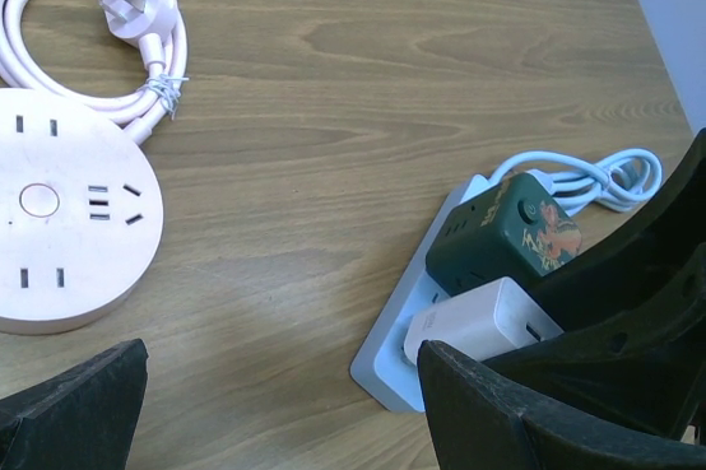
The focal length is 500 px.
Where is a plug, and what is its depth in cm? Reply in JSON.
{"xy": [140, 8], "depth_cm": 24.4}
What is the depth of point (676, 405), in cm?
17.1
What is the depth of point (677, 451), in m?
0.07
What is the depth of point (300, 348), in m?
0.27
